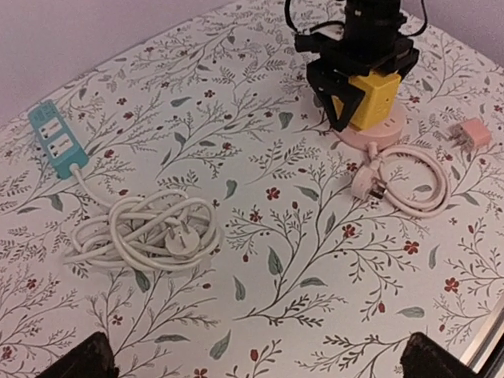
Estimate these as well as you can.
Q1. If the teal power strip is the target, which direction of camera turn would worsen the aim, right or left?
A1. right

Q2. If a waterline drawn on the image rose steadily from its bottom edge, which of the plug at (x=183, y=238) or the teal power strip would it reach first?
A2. the plug

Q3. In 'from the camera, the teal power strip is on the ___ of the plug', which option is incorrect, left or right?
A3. right

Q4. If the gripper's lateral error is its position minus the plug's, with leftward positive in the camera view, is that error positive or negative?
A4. negative

